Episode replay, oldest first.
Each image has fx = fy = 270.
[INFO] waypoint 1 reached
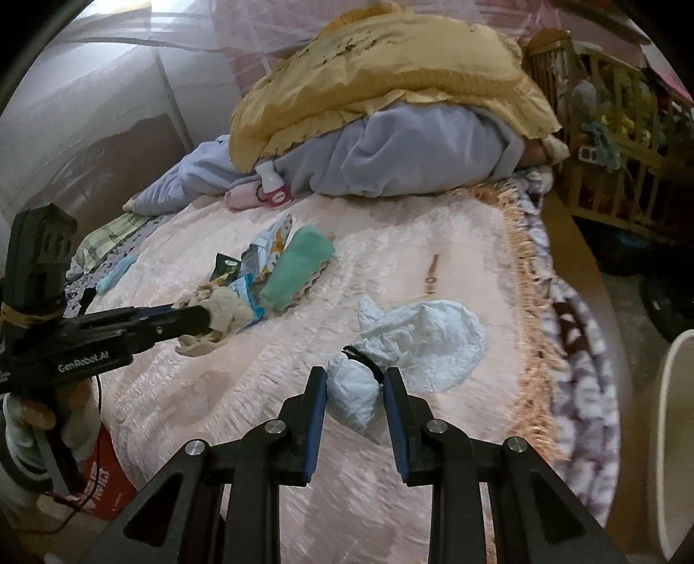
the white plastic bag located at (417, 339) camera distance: 12.3 cm
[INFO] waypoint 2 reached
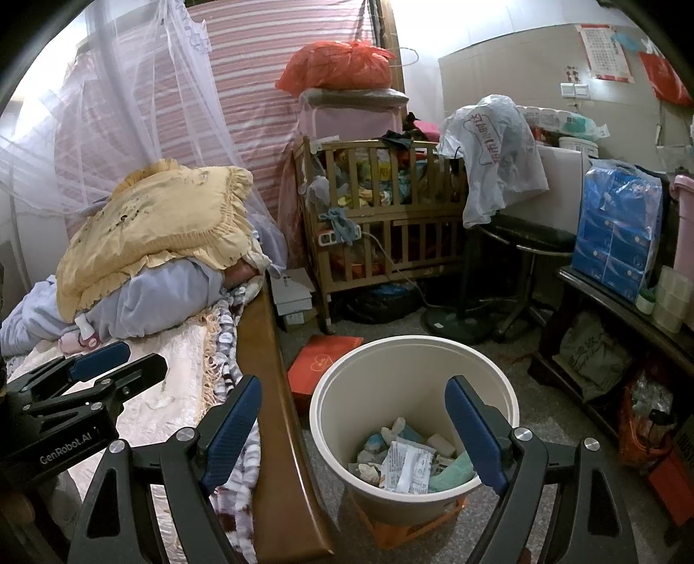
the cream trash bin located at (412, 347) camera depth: 41.9 cm
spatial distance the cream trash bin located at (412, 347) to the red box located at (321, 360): 56.2 cm
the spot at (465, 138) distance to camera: 72.5 cm
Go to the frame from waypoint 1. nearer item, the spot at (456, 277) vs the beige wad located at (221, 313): the beige wad located at (221, 313)
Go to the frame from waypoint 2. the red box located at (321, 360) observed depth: 93.0 cm
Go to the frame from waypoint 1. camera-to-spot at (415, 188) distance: 34.9 cm
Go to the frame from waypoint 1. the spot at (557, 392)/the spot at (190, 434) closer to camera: the spot at (557, 392)
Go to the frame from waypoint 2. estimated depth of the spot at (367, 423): 45.7 cm
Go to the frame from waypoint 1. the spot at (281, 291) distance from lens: 29.2 cm
